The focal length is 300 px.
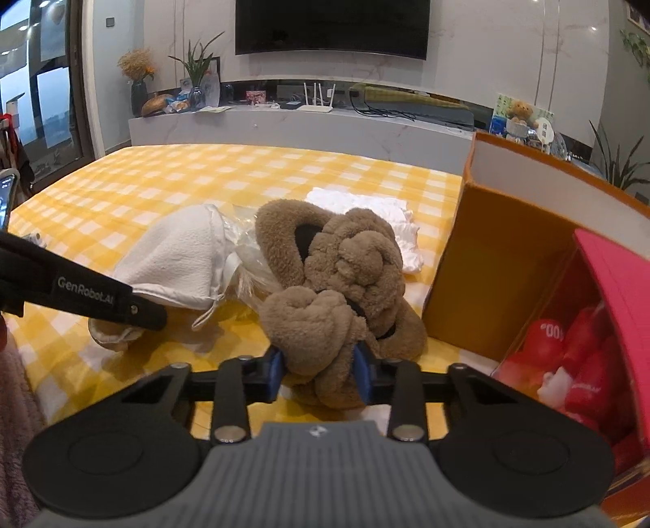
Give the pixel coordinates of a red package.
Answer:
[601,309]

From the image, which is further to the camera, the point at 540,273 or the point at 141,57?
the point at 141,57

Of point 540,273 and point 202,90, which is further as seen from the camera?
point 202,90

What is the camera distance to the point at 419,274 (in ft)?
0.836

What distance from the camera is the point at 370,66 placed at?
4.840 ft

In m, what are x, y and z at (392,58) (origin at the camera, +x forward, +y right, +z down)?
(1.402, 0.413, -1.257)

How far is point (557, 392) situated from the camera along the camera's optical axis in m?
0.096

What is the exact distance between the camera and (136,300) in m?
0.150

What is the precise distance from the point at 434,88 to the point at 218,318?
1.810m

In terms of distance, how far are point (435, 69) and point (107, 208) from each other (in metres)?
1.764

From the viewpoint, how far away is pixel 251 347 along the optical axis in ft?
0.627

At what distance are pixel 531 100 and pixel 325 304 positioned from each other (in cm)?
194.0

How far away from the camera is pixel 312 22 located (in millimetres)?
1312

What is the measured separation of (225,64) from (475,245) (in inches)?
89.66

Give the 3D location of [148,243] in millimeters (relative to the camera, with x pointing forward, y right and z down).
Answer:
(195, -124, -23)

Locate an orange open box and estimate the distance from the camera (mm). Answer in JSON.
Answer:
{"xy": [499, 260], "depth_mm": 146}

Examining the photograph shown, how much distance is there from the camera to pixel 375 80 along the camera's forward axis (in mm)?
1523

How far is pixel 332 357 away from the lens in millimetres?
120

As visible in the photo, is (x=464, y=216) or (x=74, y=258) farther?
(x=74, y=258)
